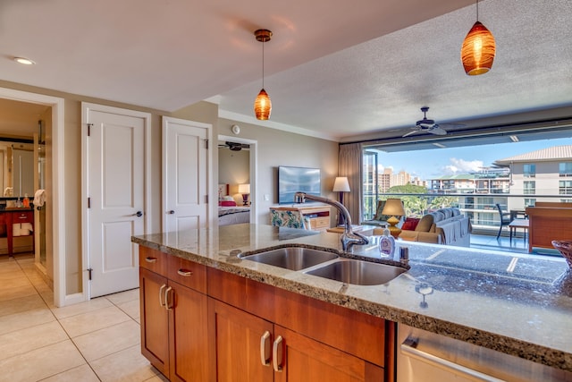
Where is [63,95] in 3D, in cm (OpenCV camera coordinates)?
(-231, -99, 305)

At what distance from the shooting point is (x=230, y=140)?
5277 mm

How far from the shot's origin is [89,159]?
322 centimetres

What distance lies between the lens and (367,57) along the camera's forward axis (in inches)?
118

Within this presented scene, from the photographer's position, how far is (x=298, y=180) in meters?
6.41

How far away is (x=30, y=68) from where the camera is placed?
2.46 metres

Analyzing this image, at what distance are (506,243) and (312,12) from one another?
20.9ft

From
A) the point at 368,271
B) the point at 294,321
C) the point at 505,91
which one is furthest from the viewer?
the point at 505,91

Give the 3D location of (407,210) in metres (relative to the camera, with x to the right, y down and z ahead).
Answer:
(2.98, 0.48, 7.20)

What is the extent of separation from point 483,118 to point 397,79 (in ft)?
10.0

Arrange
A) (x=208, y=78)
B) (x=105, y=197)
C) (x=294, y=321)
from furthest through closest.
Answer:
(x=105, y=197)
(x=208, y=78)
(x=294, y=321)

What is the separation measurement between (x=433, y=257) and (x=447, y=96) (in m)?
3.69

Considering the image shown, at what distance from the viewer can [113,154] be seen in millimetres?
3393

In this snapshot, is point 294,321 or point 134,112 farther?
point 134,112

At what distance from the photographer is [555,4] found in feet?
7.04

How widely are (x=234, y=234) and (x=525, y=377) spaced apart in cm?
169

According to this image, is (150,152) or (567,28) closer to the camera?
(567,28)

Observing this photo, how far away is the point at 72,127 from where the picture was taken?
3137 millimetres

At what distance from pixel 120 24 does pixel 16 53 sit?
1.06m

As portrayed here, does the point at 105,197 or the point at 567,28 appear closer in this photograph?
the point at 567,28

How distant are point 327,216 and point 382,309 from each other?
584 centimetres

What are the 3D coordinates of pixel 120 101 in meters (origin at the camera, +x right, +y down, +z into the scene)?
(-1.91, -1.03, 3.39)

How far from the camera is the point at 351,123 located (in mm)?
6000
